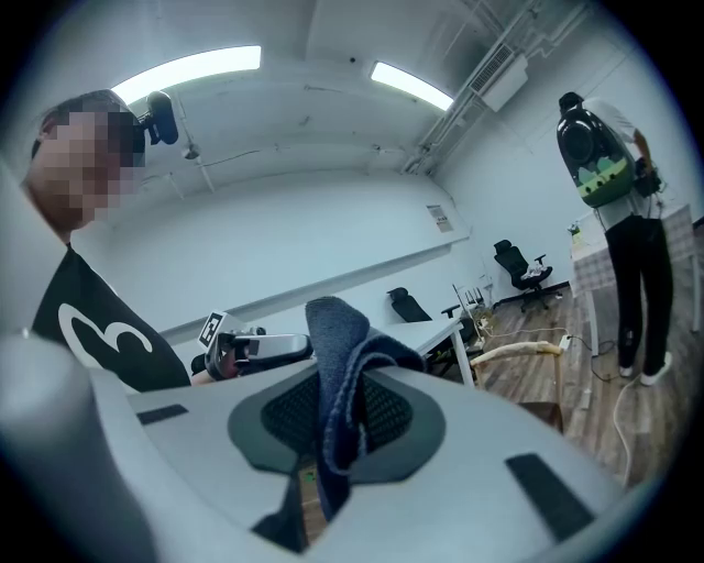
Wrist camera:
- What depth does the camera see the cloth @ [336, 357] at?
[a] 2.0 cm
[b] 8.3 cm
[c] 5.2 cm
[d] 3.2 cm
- [b] 8.3 cm
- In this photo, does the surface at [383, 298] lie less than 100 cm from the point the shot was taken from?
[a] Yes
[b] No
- [b] No
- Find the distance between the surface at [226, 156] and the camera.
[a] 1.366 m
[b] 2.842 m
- [a] 1.366 m
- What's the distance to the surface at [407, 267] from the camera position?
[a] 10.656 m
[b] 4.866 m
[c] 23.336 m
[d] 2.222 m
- [d] 2.222 m
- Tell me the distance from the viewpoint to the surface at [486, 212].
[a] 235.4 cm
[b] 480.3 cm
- [a] 235.4 cm
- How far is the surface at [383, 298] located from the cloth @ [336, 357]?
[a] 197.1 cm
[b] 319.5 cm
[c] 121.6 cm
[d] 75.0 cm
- [a] 197.1 cm
